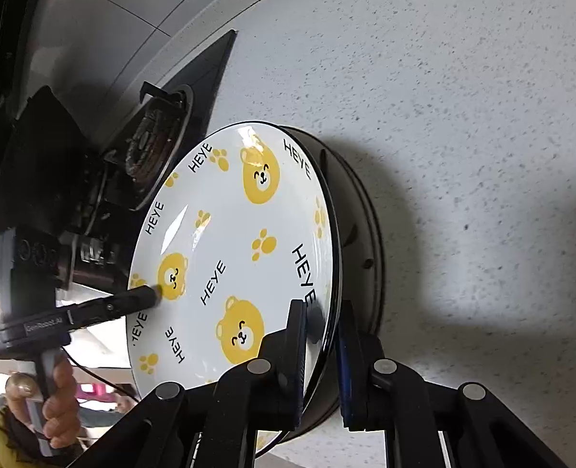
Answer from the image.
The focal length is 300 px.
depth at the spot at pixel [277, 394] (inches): 2.8
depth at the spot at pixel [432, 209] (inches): 6.2
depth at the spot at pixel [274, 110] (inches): 10.8
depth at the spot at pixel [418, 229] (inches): 6.3
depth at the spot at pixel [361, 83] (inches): 8.4
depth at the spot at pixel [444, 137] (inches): 6.3
